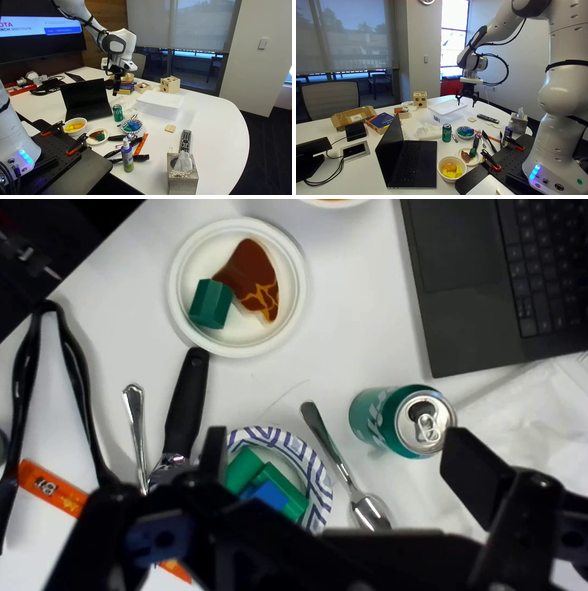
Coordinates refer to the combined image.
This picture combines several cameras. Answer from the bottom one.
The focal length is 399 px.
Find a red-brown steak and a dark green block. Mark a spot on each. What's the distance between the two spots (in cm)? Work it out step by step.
Red-brown steak: at (249, 267), depth ≈ 43.0 cm
Dark green block: at (211, 304), depth ≈ 40.2 cm
Offset in the image plane ≈ 5.9 cm
Depth offset = 43.0 - 40.2 = 2.8 cm
Distance = √(offset in the image plane² + depth offset²) = √(5.9² + 2.8²) = 6.5 cm
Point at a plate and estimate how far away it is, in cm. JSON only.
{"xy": [245, 336], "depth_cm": 44.1}
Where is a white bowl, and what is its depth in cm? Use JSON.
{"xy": [320, 482], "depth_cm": 40.7}
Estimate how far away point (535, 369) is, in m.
0.46
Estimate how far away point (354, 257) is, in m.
0.45
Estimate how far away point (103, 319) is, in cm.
43.1
